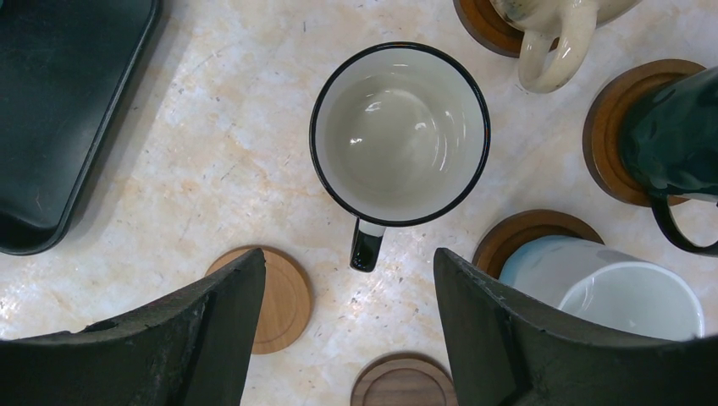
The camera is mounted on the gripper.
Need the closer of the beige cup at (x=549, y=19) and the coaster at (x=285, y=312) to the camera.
The beige cup.

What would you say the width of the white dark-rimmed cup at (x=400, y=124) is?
8.9 cm.

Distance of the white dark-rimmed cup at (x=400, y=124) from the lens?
27.3 cm.

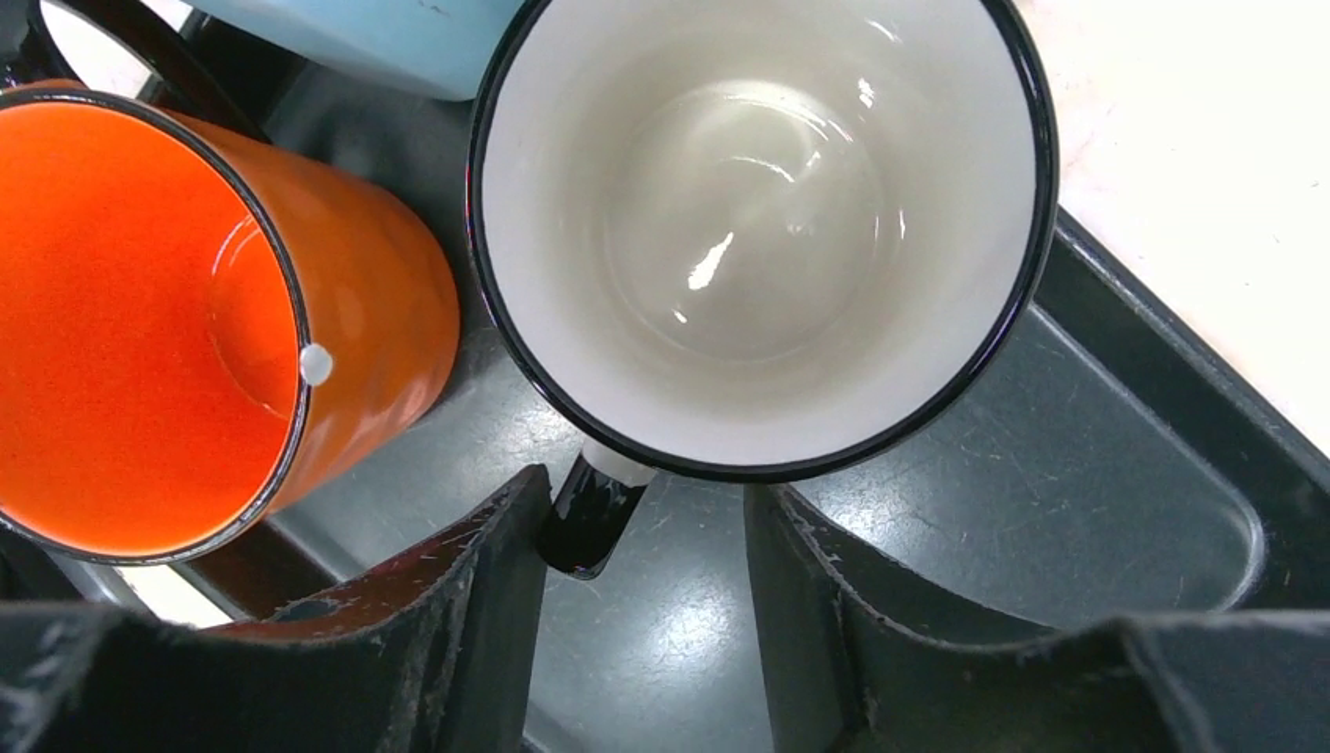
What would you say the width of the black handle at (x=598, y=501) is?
1.4 cm.

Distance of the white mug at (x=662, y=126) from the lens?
11.5 cm.

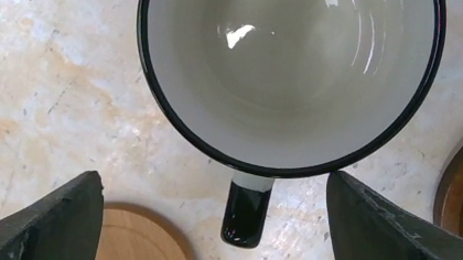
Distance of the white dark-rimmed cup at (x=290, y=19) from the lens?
23.1 cm.

